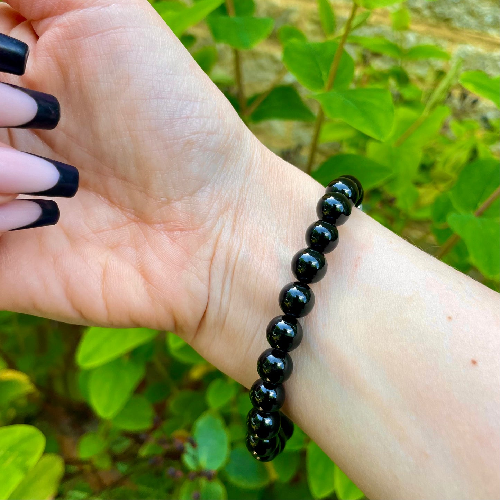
(1) Give me the depth of the beaded bracelet. I need it in cm.
Solution: 12.8cm
(2) how far apart the round bead at (x=284, y=333) and the glossy black bead at (x=309, y=265)
I need it in cm.
Solution: 1.6cm
(3) Sanity check: how long is the beaded bracelet really in cm?
Solution: 6.8cm
(4) please estimate depth for the round bead at (x=284, y=333)
I need it in cm.
Solution: 12.7cm
